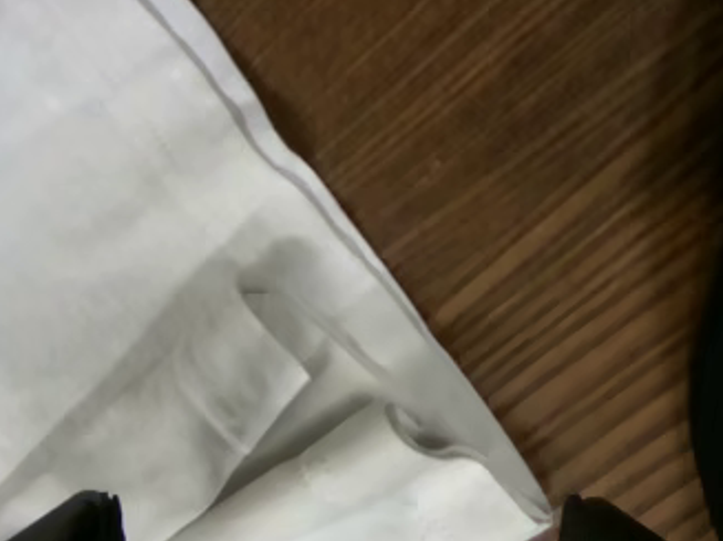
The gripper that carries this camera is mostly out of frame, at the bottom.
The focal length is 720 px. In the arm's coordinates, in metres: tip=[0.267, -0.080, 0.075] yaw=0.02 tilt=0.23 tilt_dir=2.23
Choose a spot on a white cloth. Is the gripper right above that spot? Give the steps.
White cloth: at (16, 288)
Spot straight below the gripper: (389, 324)
Error right in the image ≈ -0.100 m
Error up in the image ≈ 0.004 m
Image right, in the arm's axes = (cos(yaw), sin(yaw)) = (cos(0.02), sin(0.02)) = (1.000, 0.020)
Image up, in the arm's axes = (-sin(yaw), cos(yaw)) = (-0.020, 1.000)
Move = error right × image right + error up × image up = -0.100 × (1.000, 0.020) + 0.004 × (-0.020, 1.000) = (-0.100, 0.002) m
Target = tip + move = (0.267, -0.080) + (-0.100, 0.002) = (0.167, -0.078) m
Distance to move = √((-0.100)² + 0.002²) = 0.100 m
Lined up (within 0.02 m)? 0.100 ≥ 0.02, so no
